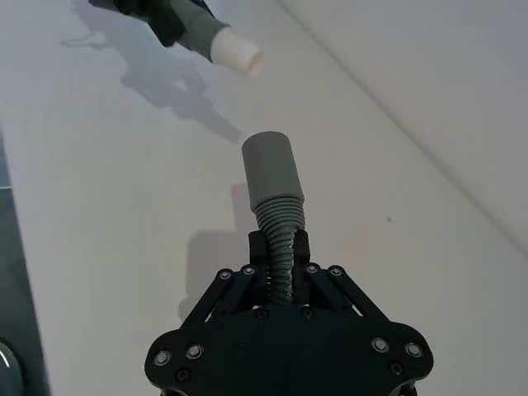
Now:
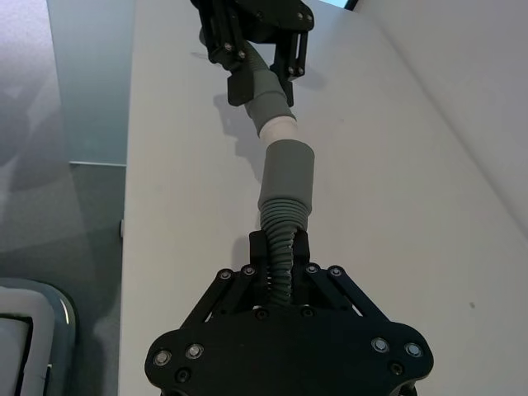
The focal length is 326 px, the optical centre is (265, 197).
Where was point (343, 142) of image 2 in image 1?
[243, 99]
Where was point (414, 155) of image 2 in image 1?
[312, 100]
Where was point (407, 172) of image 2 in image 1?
[308, 117]
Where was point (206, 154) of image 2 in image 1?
[100, 136]
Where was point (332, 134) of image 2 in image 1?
[231, 93]
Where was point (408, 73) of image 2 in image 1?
[294, 26]
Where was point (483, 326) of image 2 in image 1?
[395, 235]
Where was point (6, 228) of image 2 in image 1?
out of view
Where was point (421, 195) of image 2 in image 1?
[324, 135]
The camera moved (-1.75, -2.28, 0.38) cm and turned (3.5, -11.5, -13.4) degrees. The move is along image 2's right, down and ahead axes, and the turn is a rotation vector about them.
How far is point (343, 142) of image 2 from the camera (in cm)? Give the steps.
In image 1: (243, 99)
Lens distortion: small
Corrected for the turn = (243, 99) rotated by (-3.5, 11.5, 13.4) degrees = (329, 124)
Parallax in y = 124 - 142 = -18 px
Pixels from centre = 124 - 197 = -73 px
Depth = (focal length * move down - pixels from centre * move ahead) / parallax = (326 * (-2.28) - (-73) * 0.38) / (-18) = (-743.28 - (-27.74)) / (-18) = -715.54 / (-18) = 39.8 cm
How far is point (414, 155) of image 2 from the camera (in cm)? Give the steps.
In image 1: (312, 100)
Lens distortion: small
Corrected for the turn = (312, 100) rotated by (-3.5, 11.5, 13.4) degrees = (400, 138)
Parallax in y = 138 - 155 = -17 px
Pixels from centre = 138 - 197 = -59 px
Depth = (focal length * move down - pixels from centre * move ahead) / parallax = (326 * (-2.28) - (-59) * 0.38) / (-17) = (-743.28 - (-22.42)) / (-17) = -720.86 / (-17) = 42.4 cm
